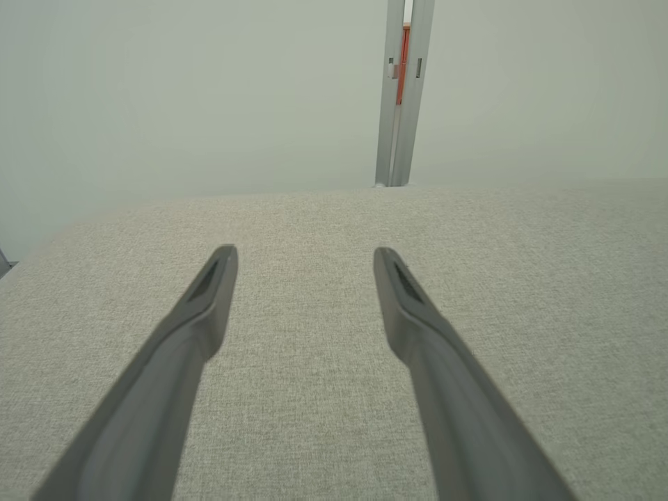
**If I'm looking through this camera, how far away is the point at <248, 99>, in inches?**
26.1 inches.

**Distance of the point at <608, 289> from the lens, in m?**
0.300 metres.

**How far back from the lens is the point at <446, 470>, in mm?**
63 millimetres.

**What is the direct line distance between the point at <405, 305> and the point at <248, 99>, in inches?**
27.1 inches.

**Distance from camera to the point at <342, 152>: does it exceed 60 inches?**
No.

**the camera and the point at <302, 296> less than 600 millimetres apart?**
Yes.

